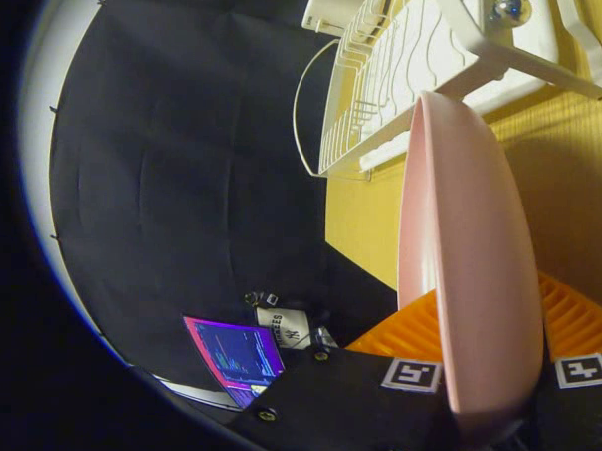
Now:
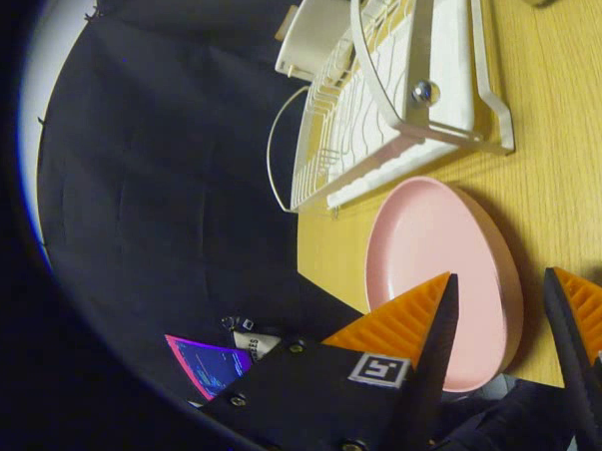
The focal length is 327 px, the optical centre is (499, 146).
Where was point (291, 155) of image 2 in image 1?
[320, 113]
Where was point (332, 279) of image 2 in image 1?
[364, 250]
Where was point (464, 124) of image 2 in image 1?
[548, 58]
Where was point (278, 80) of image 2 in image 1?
[305, 38]
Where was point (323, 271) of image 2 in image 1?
[354, 241]
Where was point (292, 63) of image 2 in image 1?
[320, 17]
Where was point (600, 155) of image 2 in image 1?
out of view
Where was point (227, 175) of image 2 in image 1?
[251, 141]
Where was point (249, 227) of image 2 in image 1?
[274, 195]
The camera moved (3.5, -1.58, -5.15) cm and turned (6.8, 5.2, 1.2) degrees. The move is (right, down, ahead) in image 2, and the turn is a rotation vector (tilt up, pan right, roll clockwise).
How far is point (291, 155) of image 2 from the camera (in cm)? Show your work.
Same point in image 1: (320, 113)
Lens distortion: too large to triangulate
Estimated depth ≈ 104.6 cm
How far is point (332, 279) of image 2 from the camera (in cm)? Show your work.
Same point in image 1: (364, 250)
Lens distortion: too large to triangulate
Estimated depth ≈ 42.4 cm
